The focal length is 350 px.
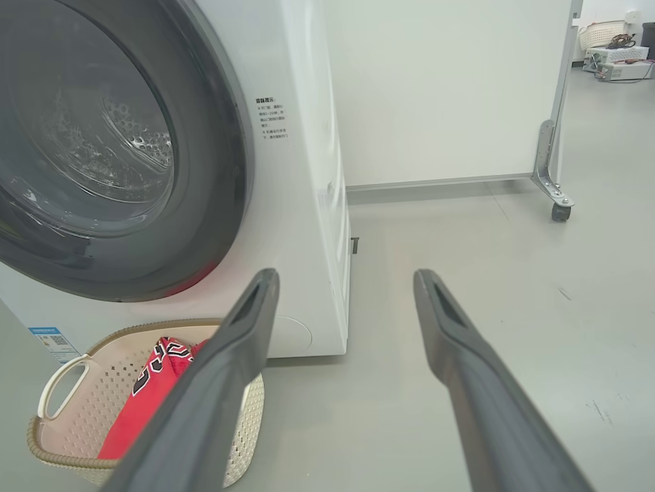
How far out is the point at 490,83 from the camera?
35.98 inches

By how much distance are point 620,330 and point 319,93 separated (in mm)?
672

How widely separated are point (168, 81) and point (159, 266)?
0.235 meters

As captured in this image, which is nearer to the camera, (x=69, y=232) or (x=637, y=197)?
(x=69, y=232)

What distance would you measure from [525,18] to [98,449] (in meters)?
1.230

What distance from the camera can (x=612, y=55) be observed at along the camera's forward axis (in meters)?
2.251

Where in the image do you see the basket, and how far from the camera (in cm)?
(95, 389), 53.0 cm

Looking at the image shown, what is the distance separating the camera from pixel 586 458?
1.397 ft

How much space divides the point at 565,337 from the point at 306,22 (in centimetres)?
66.5

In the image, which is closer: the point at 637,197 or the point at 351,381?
the point at 351,381

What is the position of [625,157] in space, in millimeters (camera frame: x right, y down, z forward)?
(1076, -320, 1212)

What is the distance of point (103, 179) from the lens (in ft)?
1.650

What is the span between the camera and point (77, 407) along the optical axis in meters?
0.492

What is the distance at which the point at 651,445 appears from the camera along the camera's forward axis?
0.423 meters

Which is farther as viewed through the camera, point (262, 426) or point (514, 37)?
point (514, 37)

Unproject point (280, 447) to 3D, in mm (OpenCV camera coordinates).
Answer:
(-74, 315, 512)

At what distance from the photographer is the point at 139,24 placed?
34.3 cm

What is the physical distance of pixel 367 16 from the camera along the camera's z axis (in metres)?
0.861
